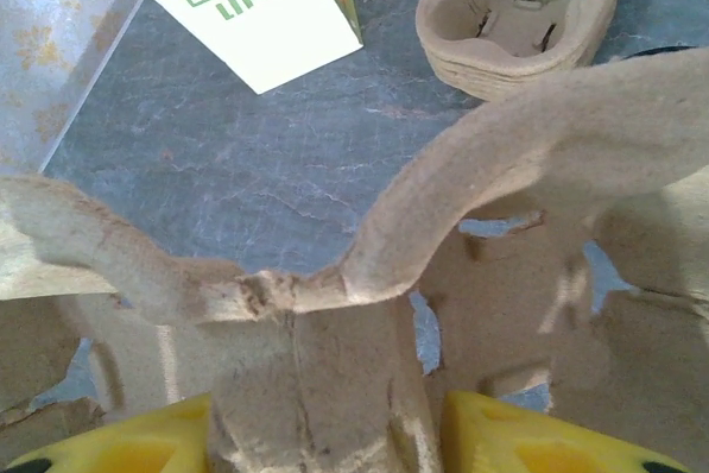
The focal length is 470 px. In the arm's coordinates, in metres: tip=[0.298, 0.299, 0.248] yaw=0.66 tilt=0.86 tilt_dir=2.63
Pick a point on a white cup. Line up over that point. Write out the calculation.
White cup: pixel (257, 4)
Where the gripper would land: (346, 412)
Error right in the picture ≈ -0.127 m
Error up in the picture ≈ 0.271 m
Picture right, in the arm's axes = (cos(yaw), sin(yaw)) = (cos(0.66), sin(0.66)) = (0.790, 0.613)
Picture up, in the arm's axes = (-sin(yaw), cos(yaw)) = (-0.613, 0.790)
Move = error right × picture right + error up × picture up = -0.127 × (0.790, 0.613) + 0.271 × (-0.613, 0.790) = (-0.266, 0.136) m
Target = tip + move = (0.298, 0.299) + (-0.266, 0.136) = (0.032, 0.435) m
Length of the move = √((-0.266)² + 0.136²) = 0.299 m
Lined up before the move (within 0.02 m)? 0.299 ≥ 0.02, so no
